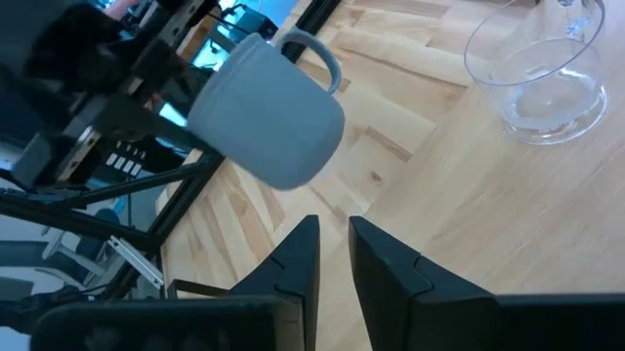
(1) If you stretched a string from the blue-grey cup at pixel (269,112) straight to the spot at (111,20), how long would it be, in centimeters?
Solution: 12 centimetres
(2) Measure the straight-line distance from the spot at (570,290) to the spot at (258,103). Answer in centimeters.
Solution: 23 centimetres
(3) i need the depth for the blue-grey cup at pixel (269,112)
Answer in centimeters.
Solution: 20 centimetres
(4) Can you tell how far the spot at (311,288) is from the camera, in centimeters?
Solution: 7 centimetres
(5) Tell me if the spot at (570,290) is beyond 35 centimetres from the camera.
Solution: no
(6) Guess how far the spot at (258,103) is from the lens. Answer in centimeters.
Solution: 20 centimetres
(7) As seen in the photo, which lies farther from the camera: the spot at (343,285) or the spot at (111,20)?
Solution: the spot at (343,285)
